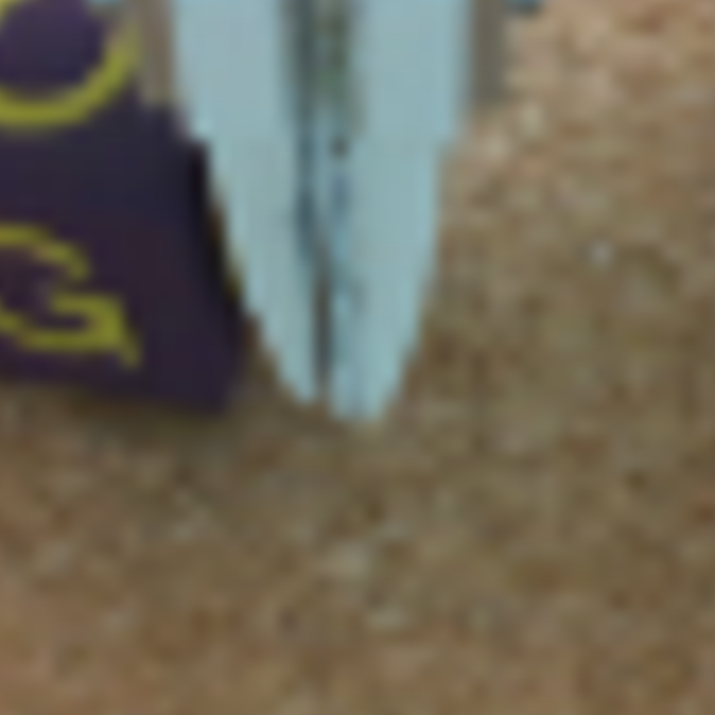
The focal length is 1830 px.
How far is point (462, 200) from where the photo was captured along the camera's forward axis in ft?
0.684

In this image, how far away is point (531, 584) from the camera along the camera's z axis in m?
0.186

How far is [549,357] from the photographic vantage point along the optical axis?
199mm

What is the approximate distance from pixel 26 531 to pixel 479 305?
5.4cm

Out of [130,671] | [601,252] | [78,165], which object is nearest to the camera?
[78,165]

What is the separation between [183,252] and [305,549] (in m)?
0.038

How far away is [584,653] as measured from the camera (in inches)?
7.17

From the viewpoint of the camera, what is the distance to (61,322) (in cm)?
17.8

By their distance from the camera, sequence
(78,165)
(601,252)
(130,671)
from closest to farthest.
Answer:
1. (78,165)
2. (130,671)
3. (601,252)

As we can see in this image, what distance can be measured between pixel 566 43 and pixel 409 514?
6.6 cm

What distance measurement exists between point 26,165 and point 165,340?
0.025 metres

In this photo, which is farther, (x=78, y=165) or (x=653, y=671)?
(x=653, y=671)

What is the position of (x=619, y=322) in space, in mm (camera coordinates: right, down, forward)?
(29, -4, 201)

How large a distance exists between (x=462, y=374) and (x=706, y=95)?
0.049 metres

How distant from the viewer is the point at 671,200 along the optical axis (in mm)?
209

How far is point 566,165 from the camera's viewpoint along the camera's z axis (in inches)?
8.33

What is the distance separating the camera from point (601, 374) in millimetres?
198

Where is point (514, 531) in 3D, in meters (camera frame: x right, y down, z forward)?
(0.016, 0.018, 0.188)

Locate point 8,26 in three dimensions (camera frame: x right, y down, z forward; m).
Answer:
(-0.031, -0.030, 0.165)

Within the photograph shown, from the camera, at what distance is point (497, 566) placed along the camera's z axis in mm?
187

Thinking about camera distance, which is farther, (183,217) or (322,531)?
(322,531)
